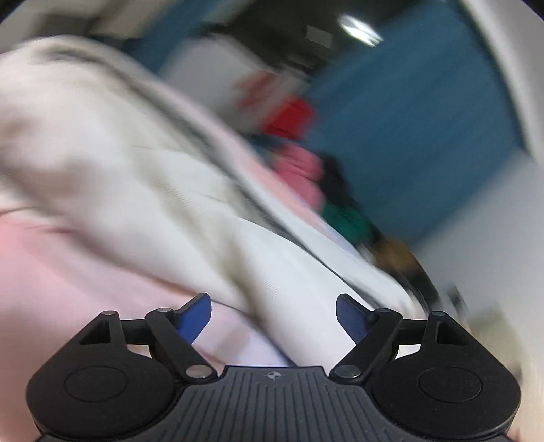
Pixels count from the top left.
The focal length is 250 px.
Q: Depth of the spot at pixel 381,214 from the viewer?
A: About 173 cm
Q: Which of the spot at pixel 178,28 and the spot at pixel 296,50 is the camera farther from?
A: The spot at pixel 296,50
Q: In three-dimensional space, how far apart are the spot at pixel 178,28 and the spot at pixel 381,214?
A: About 190 cm
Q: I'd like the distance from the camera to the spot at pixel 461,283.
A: About 142 cm
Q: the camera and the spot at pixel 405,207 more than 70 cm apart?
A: Yes
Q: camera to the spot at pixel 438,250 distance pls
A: About 171 cm
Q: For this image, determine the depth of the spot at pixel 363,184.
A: About 164 cm
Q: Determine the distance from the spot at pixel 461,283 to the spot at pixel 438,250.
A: About 37 cm
